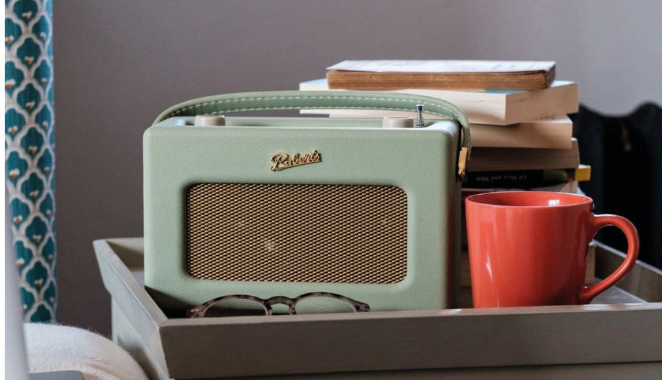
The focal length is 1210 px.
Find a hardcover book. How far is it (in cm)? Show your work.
Location: (480, 103)
Edges: (300, 111), (577, 103)
Apparent size = √((577 - 300)² + (111 - 103)²) = 277 px
Actual size ≈ 25.0 cm
Depth = focal length × actual size / apparent size = 1210 × 25.0 / 277 = 109.2 cm
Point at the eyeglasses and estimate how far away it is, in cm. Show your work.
Location: (268, 304)
Edges: (187, 311), (367, 304)
Apparent size = √((367 - 187)² + (311 - 304)²) = 180 px
Actual size ≈ 14.1 cm
Depth = focal length × actual size / apparent size = 1210 × 14.1 / 180 = 94.8 cm
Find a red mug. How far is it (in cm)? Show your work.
Location: (537, 248)
Edges: (467, 247), (637, 250)
Apparent size = √((637 - 467)² + (250 - 247)²) = 170 px
Actual size ≈ 12.9 cm
Depth = focal length × actual size / apparent size = 1210 × 12.9 / 170 = 91.8 cm
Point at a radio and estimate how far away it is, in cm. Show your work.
Location: (304, 200)
Edges: (146, 200), (459, 200)
Apparent size = 459 - 146 = 313 px
Actual size ≈ 24.3 cm
Depth = focal length × actual size / apparent size = 1210 × 24.3 / 313 = 93.9 cm
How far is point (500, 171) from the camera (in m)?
1.131
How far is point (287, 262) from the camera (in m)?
0.945
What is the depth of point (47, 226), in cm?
160.0
